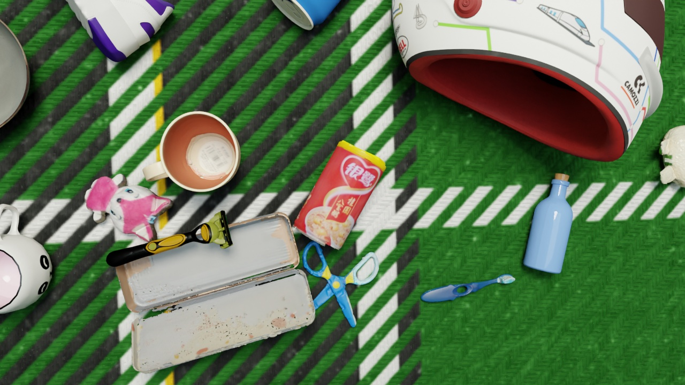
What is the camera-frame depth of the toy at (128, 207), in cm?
58.5
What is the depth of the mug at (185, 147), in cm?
56.5
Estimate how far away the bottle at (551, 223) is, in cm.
65.5
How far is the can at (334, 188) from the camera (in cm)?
60.7
